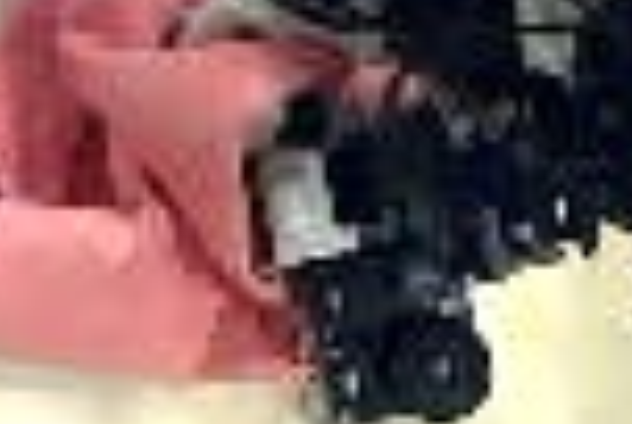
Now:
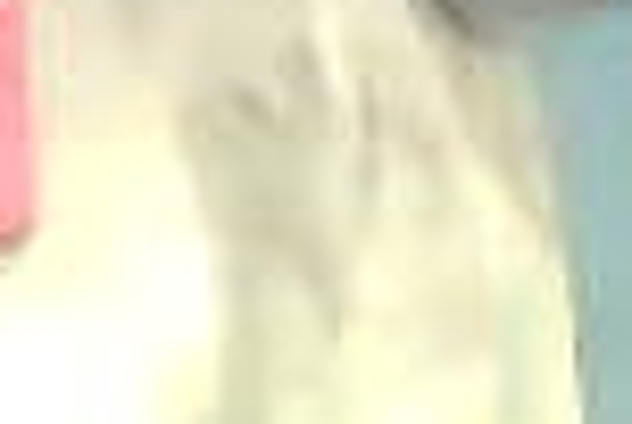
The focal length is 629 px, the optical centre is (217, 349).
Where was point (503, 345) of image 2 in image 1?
out of view
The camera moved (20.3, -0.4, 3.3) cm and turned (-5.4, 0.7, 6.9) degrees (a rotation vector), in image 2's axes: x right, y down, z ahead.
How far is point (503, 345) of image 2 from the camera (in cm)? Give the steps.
Same point in image 1: out of view, so can't triangulate
Depth ~ 60.5 cm
